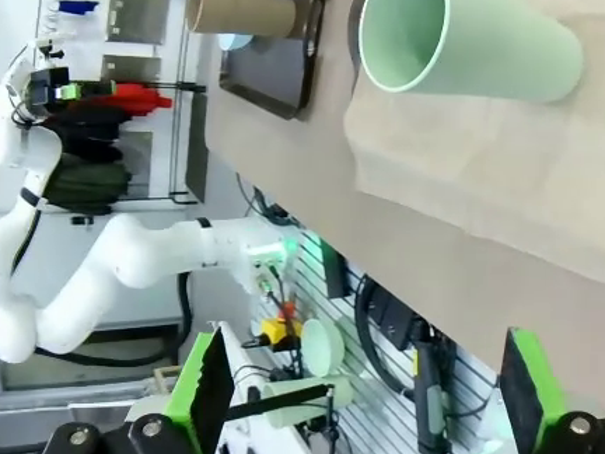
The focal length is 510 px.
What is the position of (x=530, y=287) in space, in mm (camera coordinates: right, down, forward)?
(194, 54, 404)

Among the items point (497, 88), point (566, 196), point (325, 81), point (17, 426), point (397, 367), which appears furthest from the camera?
point (17, 426)

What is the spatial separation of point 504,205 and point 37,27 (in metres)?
4.272

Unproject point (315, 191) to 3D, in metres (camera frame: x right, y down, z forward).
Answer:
(0.019, -0.051, 0.729)

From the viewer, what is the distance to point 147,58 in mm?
4090

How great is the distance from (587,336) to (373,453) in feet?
2.133

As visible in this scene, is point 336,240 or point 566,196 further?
point 336,240

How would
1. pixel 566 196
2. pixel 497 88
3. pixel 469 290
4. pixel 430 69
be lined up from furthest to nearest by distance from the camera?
pixel 469 290
pixel 566 196
pixel 497 88
pixel 430 69

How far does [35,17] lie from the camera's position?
354.2cm

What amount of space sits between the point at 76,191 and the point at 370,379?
379.1 centimetres

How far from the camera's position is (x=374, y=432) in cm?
88.8

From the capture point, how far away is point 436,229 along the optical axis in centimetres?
50.9

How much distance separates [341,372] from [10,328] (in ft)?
2.424

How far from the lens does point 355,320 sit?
924mm

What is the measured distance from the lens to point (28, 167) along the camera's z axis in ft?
3.218

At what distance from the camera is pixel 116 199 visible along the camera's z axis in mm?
4287

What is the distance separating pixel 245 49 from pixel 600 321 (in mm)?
800

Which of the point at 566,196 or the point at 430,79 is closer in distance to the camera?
the point at 430,79

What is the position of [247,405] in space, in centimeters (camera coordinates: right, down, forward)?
(-9.4, 28.9, 79.2)

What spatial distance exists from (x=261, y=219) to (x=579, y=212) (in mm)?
881

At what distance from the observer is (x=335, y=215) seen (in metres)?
0.685

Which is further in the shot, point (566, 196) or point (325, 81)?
point (325, 81)

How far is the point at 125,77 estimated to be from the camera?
406.5cm
